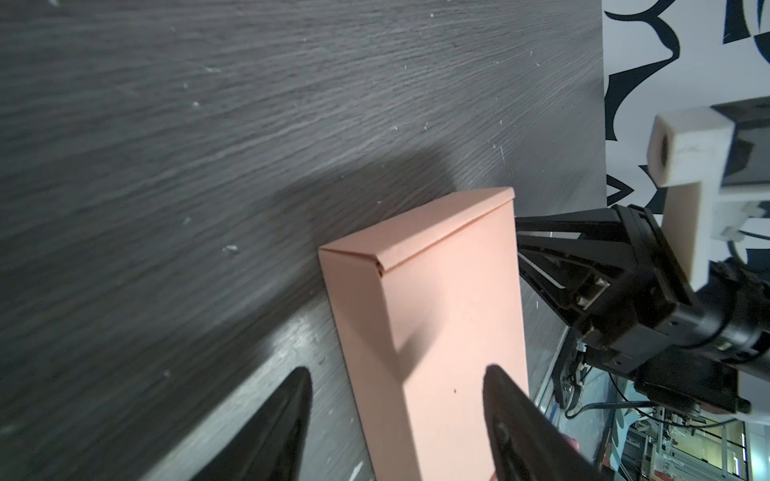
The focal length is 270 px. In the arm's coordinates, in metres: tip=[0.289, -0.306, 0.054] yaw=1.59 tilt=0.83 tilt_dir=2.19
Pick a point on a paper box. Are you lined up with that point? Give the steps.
Paper box: pixel (421, 276)
Spot straight below the gripper: (377, 375)
Gap right in the image ≈ 0.014 m
Gap up in the image ≈ 0.034 m
Image right, in the arm's axes = (cos(yaw), sin(yaw)) = (cos(1.59), sin(1.59)) = (-0.019, 1.000)
Image up, in the arm's axes = (-sin(yaw), cos(yaw)) = (-1.000, -0.019)
Move = gap right × image right + gap up × image up = 0.014 × (-0.019, 1.000) + 0.034 × (-1.000, -0.019) = (-0.034, 0.013) m
Target = tip + move = (0.289, -0.306) + (-0.034, 0.013) = (0.255, -0.293) m
Length of the move = √((-0.034)² + 0.013²) = 0.036 m
Lined up (within 0.02 m)? 0.036 ≥ 0.02, so no
